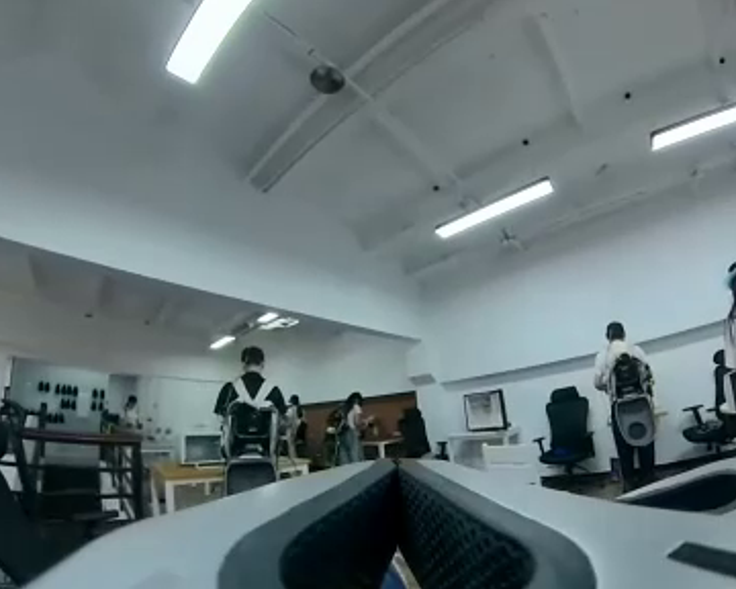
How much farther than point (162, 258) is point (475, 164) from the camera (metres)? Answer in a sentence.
The depth gap between point (162, 258) and the farther point (475, 164) is 0.81 m.
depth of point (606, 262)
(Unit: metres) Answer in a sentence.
Along the camera's viewing axis, point (606, 262) is 2.88 m out.
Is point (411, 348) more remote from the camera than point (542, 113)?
Yes
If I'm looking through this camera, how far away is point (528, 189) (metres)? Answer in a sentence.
The image puts point (528, 189) at a depth of 2.25 m.
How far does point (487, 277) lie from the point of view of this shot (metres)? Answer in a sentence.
Point (487, 277) is at a depth of 3.83 m.
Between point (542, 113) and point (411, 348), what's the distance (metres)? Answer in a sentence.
A string stretched from point (542, 113) to point (411, 348) would measure 3.27 m.
